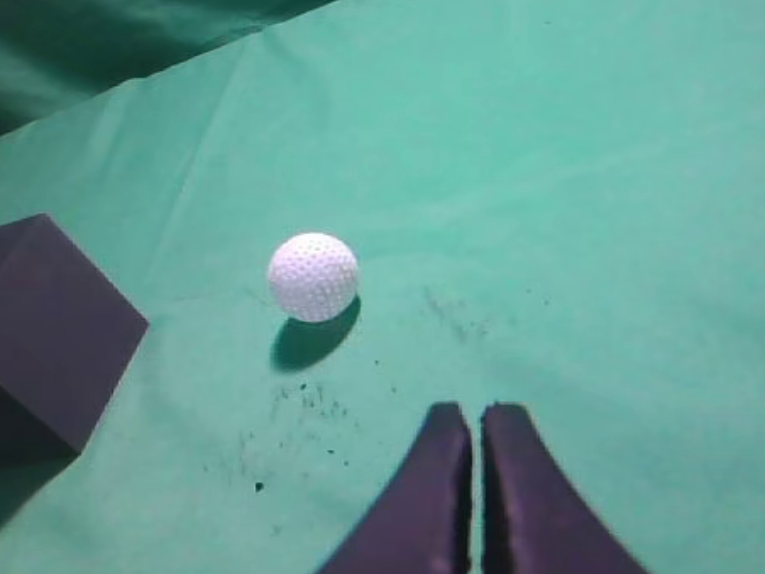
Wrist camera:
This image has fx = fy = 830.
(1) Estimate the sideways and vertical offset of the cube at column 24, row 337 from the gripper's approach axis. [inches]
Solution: 7.4 in left and 4.8 in down
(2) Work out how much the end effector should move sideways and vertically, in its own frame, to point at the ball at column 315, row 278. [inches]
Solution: 2.4 in left and 3.7 in down
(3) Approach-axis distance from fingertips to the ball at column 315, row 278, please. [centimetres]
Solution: 21.0 cm
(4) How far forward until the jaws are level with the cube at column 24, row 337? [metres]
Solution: 0.214 m
